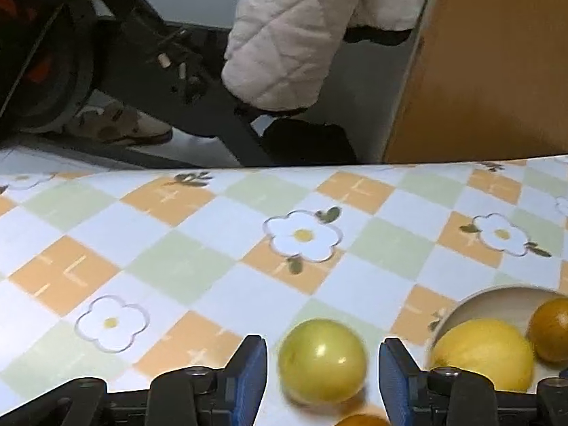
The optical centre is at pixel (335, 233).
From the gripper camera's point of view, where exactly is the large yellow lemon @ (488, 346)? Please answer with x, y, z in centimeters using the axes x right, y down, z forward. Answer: (8.7, 6.1, 24.7)
